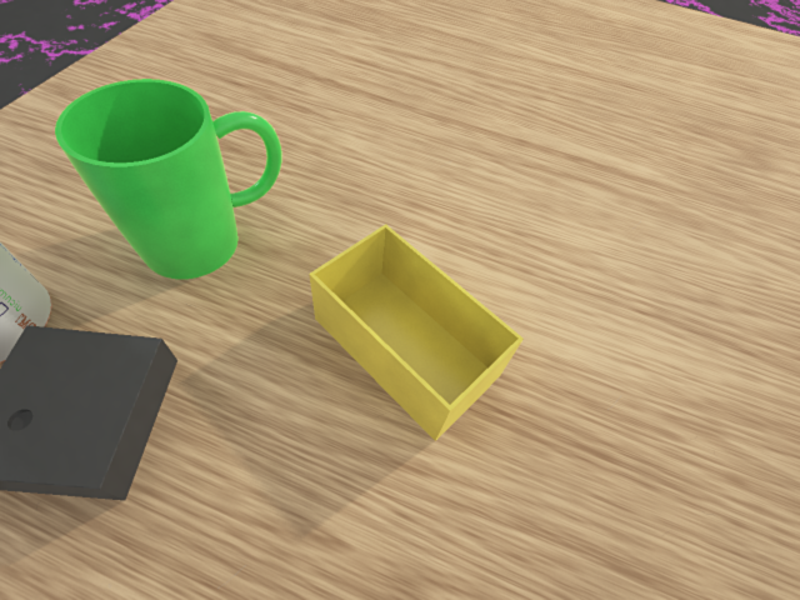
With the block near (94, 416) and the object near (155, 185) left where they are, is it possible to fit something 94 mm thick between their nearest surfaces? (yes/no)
no

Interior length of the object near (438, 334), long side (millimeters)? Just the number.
104

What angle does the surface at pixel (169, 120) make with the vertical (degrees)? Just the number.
2

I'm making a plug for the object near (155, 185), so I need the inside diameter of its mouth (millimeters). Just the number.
69

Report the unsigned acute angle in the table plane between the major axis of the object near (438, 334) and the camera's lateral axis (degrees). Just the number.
46

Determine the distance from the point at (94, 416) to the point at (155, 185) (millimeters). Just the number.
119

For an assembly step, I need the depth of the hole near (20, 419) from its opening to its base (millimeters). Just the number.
3

